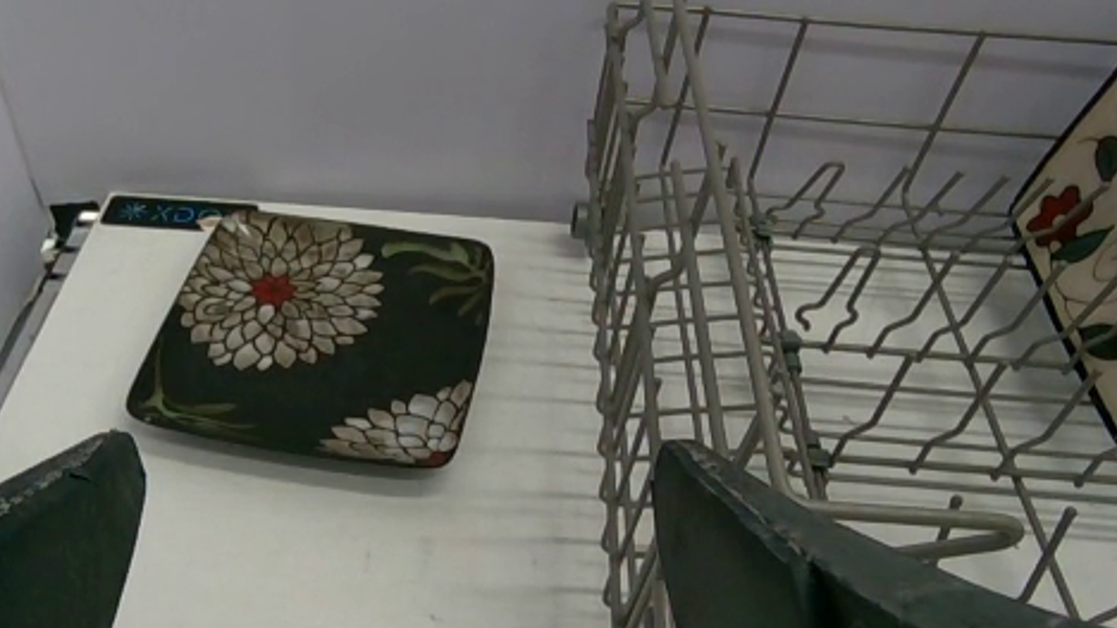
1. The cream floral square plate located at <1089, 218> would vanish from the frame earliest under a pan in which direction, left or right?
A) left B) right
A
2. Laying a cloth over one half of the frame, right or left, which half leaves the part of the cream floral square plate located at <1089, 218> covered?
A) right B) left
A
